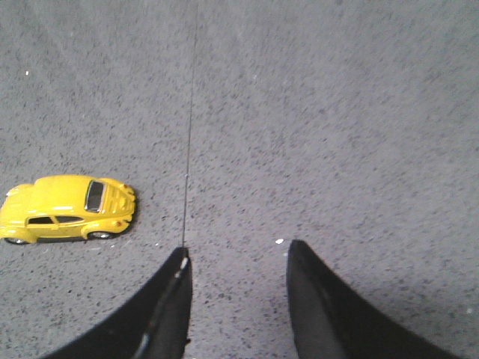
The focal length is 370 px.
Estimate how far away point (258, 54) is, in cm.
39.1
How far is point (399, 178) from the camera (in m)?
0.290
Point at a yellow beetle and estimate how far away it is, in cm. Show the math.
Location: (63, 206)
Endpoints: (64, 175), (69, 237)
Size in pixels = sqrt((69 - 64)**2 + (237 - 175)**2) = 62 px
True size ~ 4.7 cm
Distance from the camera = focal length * true size / size in pixels = 370 * 4.7 / 62 = 28.0 cm
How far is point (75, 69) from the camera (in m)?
0.410
